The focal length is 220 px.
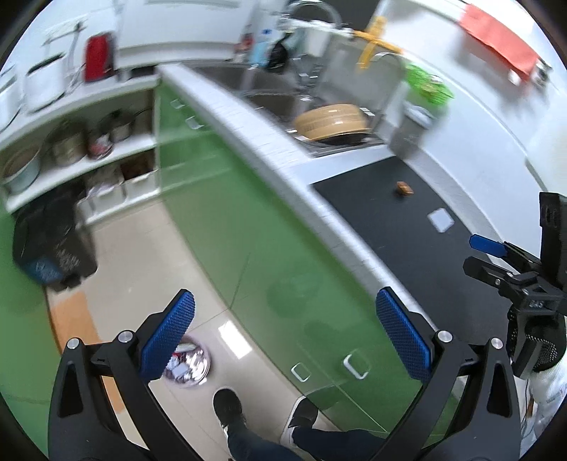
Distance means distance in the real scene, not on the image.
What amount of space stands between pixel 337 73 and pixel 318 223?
2.378 feet

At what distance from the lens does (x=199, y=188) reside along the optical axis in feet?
2.10

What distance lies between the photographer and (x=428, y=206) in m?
0.45

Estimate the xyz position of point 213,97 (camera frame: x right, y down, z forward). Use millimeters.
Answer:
(-172, -327, 451)

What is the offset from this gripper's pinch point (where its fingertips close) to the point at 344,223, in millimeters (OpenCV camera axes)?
(88, -43, 170)

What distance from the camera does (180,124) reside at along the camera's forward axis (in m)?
0.58

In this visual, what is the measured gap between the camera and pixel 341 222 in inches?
11.81

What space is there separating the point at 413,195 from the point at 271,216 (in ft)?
1.11

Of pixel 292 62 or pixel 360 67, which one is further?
pixel 292 62

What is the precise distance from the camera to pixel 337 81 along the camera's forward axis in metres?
0.69

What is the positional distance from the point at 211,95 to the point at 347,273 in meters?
0.52

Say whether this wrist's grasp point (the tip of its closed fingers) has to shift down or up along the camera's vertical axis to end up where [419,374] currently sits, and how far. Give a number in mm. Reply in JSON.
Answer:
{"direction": "down", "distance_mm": 21}

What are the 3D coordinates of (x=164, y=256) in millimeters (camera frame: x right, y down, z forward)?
(-612, 140, 1008)

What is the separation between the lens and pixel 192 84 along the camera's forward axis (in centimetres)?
48.4

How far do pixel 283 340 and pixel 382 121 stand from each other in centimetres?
80.8

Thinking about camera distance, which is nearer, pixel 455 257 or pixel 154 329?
pixel 154 329

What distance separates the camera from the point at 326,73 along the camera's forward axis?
70.8 cm

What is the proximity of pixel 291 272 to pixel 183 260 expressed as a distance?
2.642 ft

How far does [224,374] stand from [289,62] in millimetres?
1382

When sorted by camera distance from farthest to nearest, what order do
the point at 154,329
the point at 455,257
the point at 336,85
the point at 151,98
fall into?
the point at 151,98 → the point at 336,85 → the point at 455,257 → the point at 154,329

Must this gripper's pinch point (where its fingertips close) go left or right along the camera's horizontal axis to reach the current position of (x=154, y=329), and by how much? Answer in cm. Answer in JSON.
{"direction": "left", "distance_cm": 5.2}

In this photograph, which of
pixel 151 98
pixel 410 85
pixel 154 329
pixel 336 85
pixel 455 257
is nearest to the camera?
pixel 154 329

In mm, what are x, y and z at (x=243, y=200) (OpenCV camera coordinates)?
(-84, -63, 459)

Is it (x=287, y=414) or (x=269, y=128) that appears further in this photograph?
(x=287, y=414)

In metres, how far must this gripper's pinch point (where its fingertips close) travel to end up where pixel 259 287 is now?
0.48

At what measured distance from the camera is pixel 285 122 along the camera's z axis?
497 mm

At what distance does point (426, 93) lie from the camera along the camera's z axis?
1.409 ft
